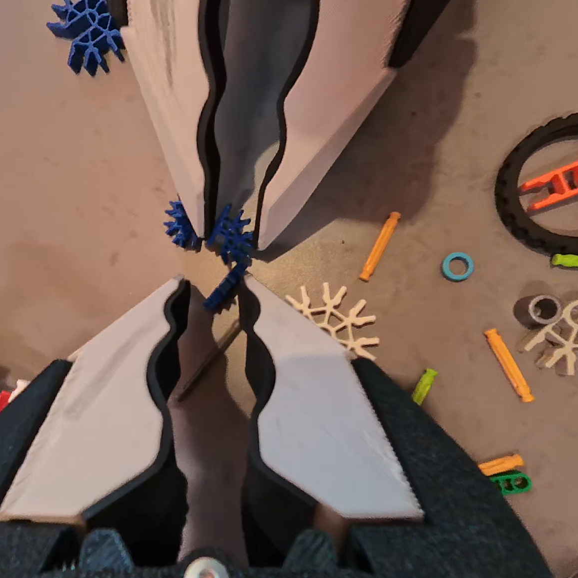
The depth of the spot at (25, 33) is 7in.
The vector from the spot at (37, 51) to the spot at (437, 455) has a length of 8in.
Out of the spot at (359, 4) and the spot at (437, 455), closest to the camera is the spot at (437, 455).
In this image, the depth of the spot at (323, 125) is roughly 4in.
